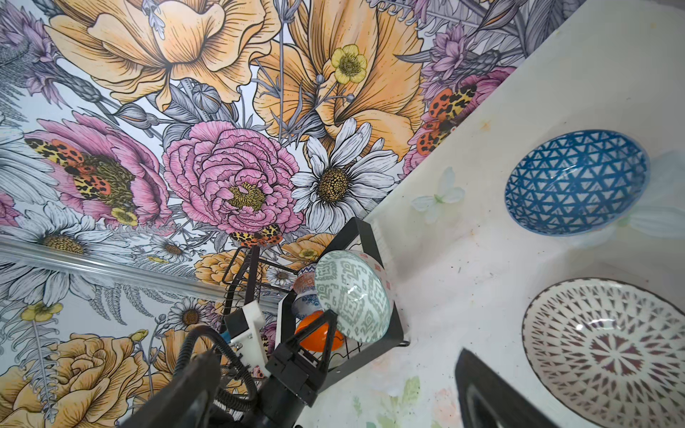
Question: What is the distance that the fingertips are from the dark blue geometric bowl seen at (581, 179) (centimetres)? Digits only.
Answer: 37.3

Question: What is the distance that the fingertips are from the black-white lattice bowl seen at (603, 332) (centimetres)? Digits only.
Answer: 31.5

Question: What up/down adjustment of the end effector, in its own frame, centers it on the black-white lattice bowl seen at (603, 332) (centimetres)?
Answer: down by 11.3

